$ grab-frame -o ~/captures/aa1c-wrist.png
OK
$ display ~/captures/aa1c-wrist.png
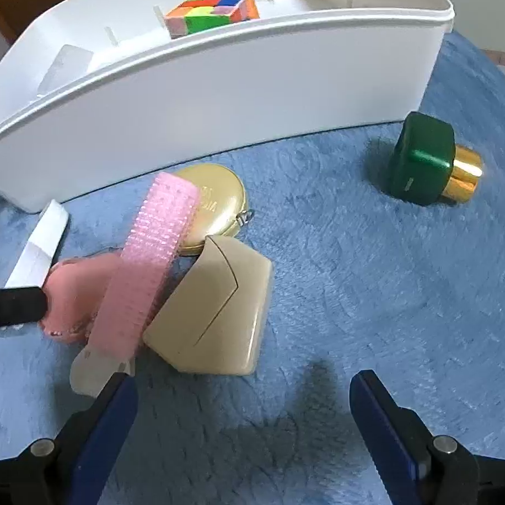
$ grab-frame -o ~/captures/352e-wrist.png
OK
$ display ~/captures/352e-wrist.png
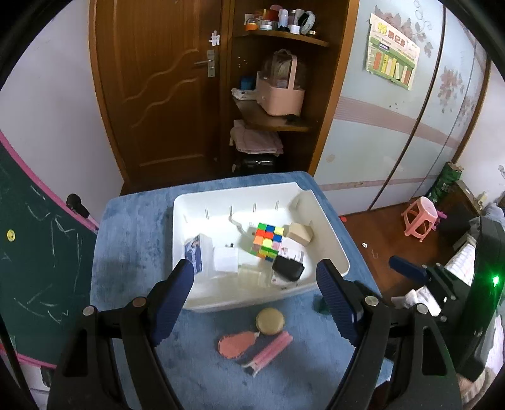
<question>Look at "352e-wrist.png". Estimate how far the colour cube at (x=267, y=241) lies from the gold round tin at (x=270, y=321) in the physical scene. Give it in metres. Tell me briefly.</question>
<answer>That's roughly 0.154 m.</answer>
